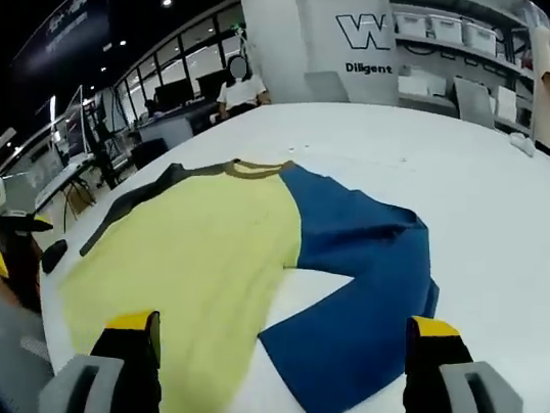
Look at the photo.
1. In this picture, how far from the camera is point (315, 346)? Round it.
5 inches.
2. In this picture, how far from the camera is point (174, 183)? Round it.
16 inches.
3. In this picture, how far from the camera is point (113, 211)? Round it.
14 inches.
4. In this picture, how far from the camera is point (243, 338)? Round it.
6 inches.
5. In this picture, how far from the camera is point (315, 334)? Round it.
5 inches.
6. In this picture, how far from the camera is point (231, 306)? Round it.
7 inches.
